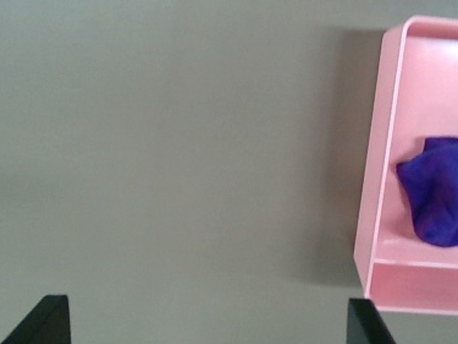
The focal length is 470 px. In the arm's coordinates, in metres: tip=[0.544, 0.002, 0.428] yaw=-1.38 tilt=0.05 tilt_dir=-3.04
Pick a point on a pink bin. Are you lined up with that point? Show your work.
Pink bin: pixel (376, 208)
Where the gripper would land: (234, 127)
Offset right in the image: about 0.157 m
Offset up in the image: about -0.081 m
Image right, in the arm's axes = (cos(yaw), sin(yaw)) = (cos(-1.38), sin(-1.38)) = (0.190, -0.982)
Image up, in the arm's axes = (-sin(yaw), cos(yaw)) = (0.982, 0.190)
Move = offset right * image right + offset up * image up = 0.157 * (0.190, -0.982) + (-0.081) * (0.982, 0.190) = (-0.050, -0.170) m
Goal = tip + move = (0.544, 0.002) + (-0.050, -0.170) = (0.494, -0.168) m
Distance to move = sqrt((-0.050)^2 + (-0.170)^2) = 0.177 m
Lined up (within 0.02 m)? 0.177 >= 0.02, so no
